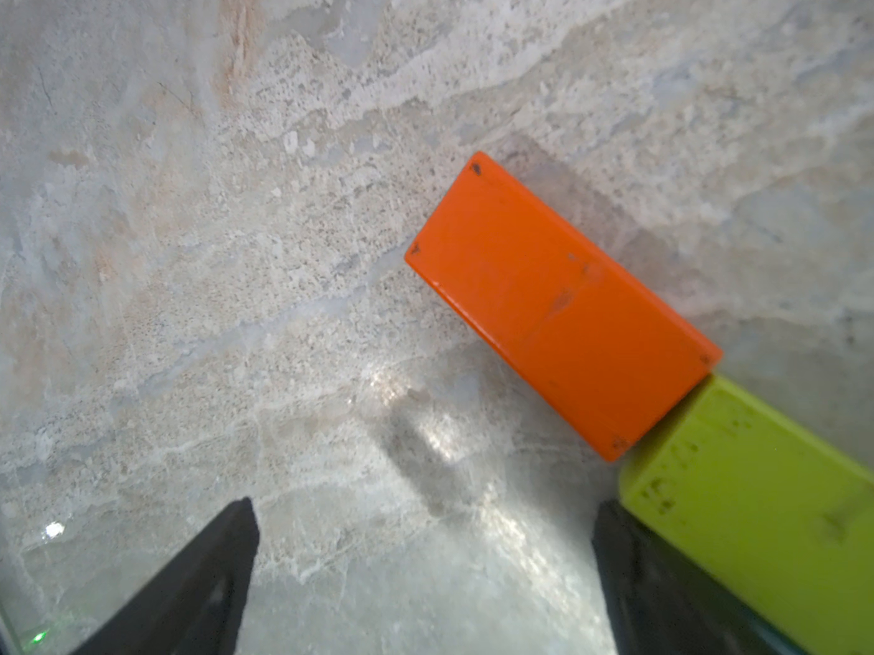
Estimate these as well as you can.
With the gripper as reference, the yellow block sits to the right.
